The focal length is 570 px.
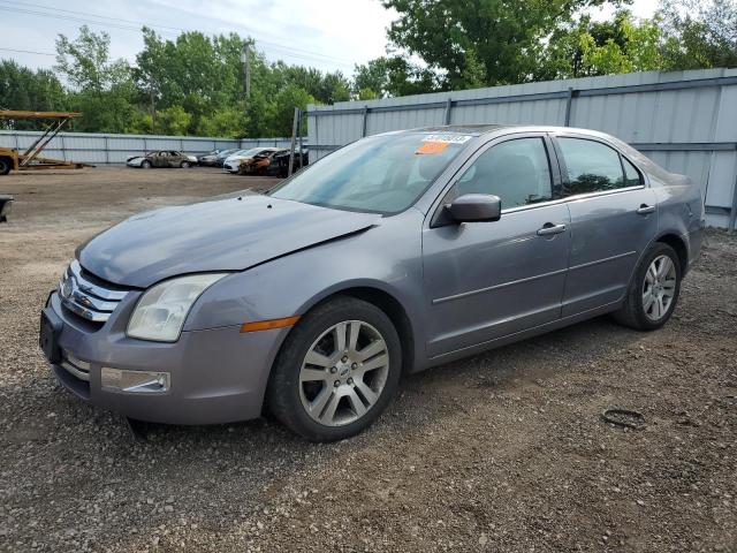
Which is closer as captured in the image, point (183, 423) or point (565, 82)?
point (183, 423)

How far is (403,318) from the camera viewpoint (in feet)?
9.89

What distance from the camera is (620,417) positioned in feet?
10.5

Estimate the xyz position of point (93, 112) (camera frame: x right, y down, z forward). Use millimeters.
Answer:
(-27378, -16358, 57281)

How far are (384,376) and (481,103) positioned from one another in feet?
34.5

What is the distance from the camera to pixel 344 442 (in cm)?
289

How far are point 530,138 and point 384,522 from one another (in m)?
2.58

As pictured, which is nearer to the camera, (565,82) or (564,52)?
(565,82)

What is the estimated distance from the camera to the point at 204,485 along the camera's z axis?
2539 millimetres

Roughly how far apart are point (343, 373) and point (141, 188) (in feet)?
59.7

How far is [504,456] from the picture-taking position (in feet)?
9.17

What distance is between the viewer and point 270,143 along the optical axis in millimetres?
42688

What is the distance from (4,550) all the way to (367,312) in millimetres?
1729

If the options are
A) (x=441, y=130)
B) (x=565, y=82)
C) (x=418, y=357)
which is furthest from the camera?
(x=565, y=82)

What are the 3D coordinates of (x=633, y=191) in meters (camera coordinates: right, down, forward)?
(1.96, -0.62, 4.24)

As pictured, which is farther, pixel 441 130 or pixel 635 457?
pixel 441 130

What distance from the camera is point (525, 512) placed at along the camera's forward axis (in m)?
2.39

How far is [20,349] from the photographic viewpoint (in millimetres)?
4012

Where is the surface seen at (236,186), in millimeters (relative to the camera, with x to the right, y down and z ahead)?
(-4747, -3254, 20688)

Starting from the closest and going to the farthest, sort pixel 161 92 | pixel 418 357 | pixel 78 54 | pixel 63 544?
pixel 63 544, pixel 418 357, pixel 78 54, pixel 161 92

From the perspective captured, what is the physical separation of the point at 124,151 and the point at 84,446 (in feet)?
146

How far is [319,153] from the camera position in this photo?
695 inches

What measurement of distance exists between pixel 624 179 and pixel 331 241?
8.53 ft
